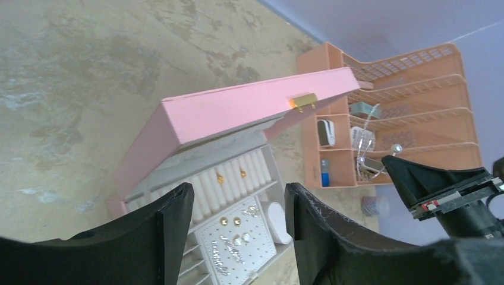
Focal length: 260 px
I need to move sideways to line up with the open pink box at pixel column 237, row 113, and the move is 0.004 meters to the left.
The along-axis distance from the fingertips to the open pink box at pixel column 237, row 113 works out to 0.044 meters.
